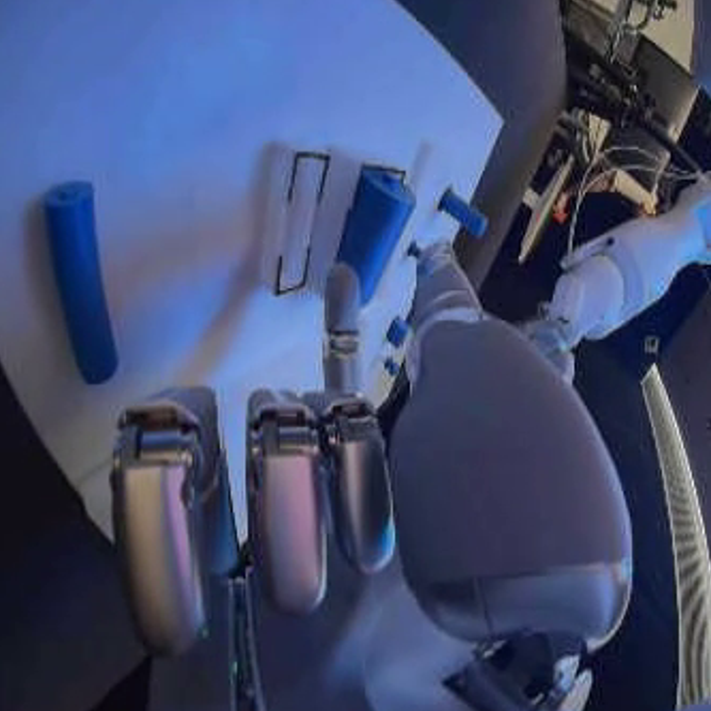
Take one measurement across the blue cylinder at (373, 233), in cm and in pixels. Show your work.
Physical size: about 2.8 cm
Opposite edges: (344, 225), (397, 241)
Apparent size = sqrt((397 - 344)^2 + (241 - 225)^2) = 55 px
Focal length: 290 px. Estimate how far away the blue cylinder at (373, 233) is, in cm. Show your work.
Depth = focal length * physical size / apparent size = 290 * 2.8 / 55 = 14.8 cm
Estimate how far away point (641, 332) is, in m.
2.179
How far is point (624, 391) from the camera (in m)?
2.072
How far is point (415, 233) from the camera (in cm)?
23.9
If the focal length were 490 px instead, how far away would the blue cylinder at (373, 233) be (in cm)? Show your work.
Depth = focal length * physical size / apparent size = 490 * 2.8 / 55 = 24.9 cm
